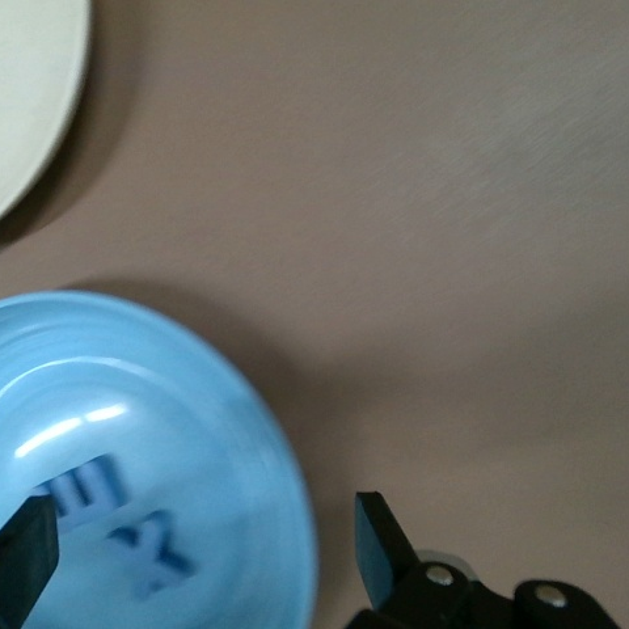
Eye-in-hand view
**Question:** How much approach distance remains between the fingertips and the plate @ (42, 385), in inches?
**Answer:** 2.4 inches.

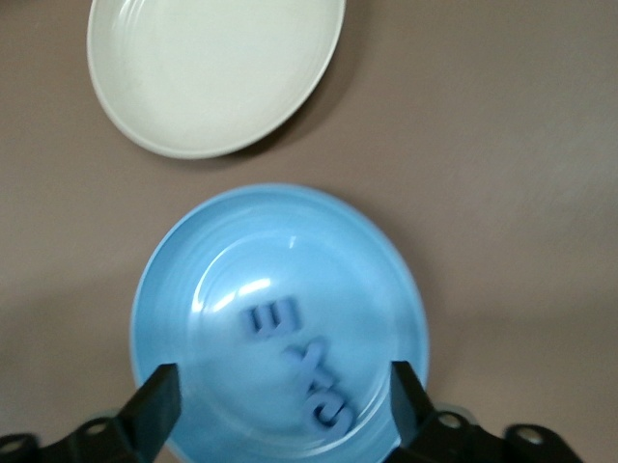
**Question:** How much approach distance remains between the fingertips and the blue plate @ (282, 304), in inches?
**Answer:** 3.5 inches.

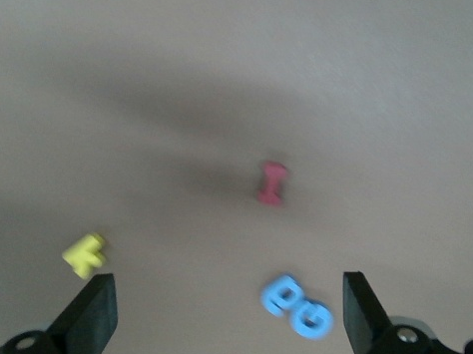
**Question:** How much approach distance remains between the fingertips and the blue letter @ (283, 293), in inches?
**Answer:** 5.7 inches.

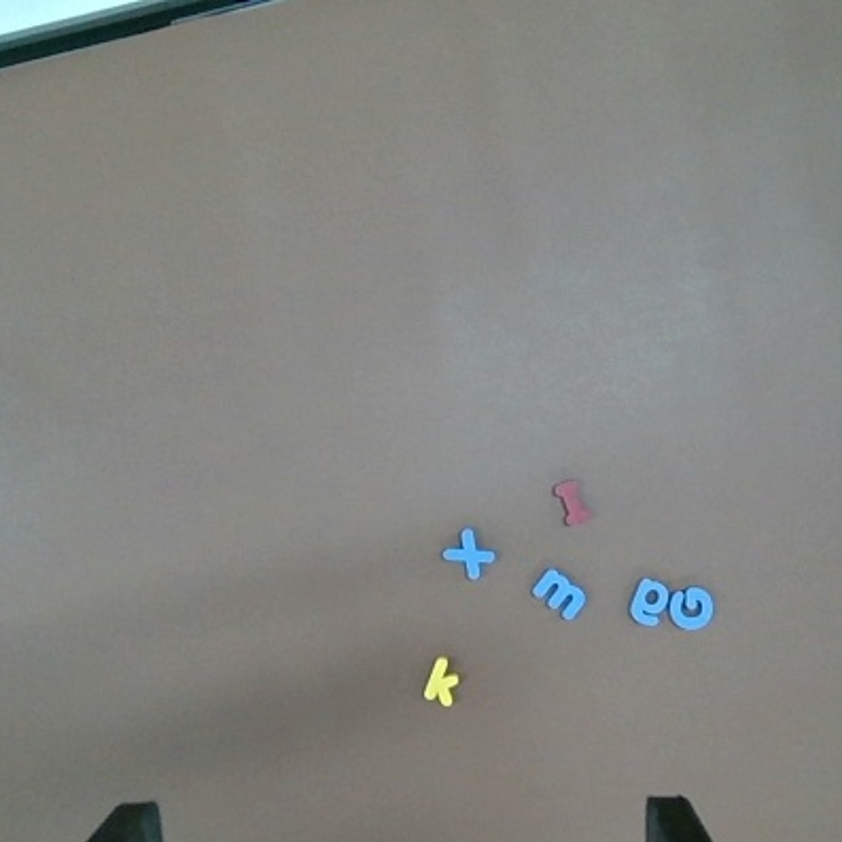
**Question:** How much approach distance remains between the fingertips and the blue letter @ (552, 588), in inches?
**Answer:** 17.2 inches.

